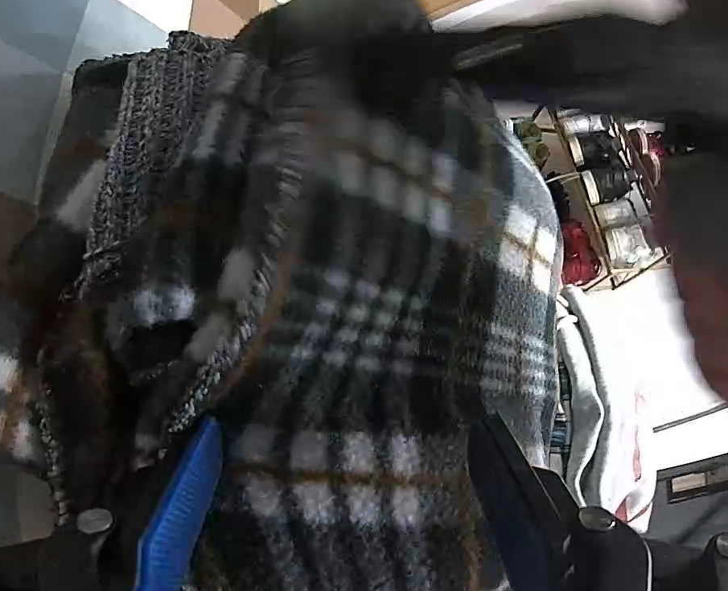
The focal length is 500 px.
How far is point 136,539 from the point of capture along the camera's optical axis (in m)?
0.067

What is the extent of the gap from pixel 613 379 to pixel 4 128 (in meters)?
0.617

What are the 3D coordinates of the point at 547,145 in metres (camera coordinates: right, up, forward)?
(0.648, 0.528, 1.611)

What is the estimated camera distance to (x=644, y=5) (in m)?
1.695

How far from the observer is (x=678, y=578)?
0.060 m

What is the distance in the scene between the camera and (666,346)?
142.9cm

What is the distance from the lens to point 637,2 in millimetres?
1713

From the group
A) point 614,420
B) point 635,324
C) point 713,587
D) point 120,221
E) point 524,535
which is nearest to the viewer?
point 713,587

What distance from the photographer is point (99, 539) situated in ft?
0.217

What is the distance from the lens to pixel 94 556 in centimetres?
6.2

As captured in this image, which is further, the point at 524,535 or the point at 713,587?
the point at 524,535

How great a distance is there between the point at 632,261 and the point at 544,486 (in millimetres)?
1528

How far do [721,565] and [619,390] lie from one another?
558 mm

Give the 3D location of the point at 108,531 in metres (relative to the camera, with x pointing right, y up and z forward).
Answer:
(-0.042, -0.039, 0.068)

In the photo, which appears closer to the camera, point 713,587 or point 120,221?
point 713,587

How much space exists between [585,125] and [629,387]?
3.848 feet

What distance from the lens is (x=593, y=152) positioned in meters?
1.418

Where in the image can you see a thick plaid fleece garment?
(343, 330)
